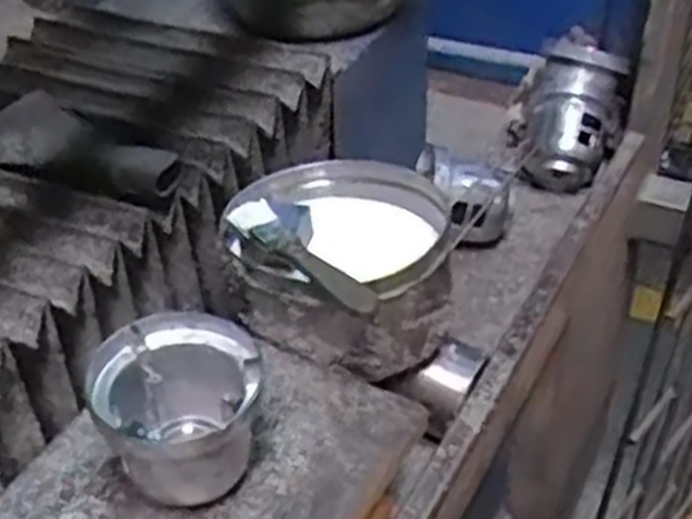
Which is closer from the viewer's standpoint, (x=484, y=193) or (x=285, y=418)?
(x=285, y=418)

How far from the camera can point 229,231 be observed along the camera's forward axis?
0.65 meters

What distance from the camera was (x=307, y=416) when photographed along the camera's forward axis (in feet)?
1.89

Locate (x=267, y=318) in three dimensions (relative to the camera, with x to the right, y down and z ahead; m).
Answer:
(-0.050, 0.037, 0.612)

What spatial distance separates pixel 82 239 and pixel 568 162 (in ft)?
1.60

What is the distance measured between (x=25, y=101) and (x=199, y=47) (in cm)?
14.3

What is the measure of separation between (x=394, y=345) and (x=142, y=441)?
0.20 meters

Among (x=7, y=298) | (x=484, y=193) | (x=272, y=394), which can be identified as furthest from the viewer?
(x=484, y=193)

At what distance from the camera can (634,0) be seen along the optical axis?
945 millimetres

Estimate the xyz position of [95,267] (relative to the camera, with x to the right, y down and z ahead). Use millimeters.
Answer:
(-153, 5, 578)

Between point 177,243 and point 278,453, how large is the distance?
0.534ft

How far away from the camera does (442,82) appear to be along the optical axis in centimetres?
104.5

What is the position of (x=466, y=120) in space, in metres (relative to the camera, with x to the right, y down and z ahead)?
(0.125, -0.146, 1.028)

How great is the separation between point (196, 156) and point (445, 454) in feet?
0.83

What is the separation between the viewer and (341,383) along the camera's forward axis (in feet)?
1.95

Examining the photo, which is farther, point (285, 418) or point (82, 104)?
point (82, 104)

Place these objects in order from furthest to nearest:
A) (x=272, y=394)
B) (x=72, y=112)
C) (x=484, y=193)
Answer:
(x=484, y=193), (x=72, y=112), (x=272, y=394)

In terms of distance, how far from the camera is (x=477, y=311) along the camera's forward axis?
2.657 feet

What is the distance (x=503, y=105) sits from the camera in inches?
40.82

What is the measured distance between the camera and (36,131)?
2.219 feet

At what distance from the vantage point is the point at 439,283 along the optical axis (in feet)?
2.05

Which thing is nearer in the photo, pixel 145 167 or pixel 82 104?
pixel 145 167

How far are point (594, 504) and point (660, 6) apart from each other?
0.75 metres
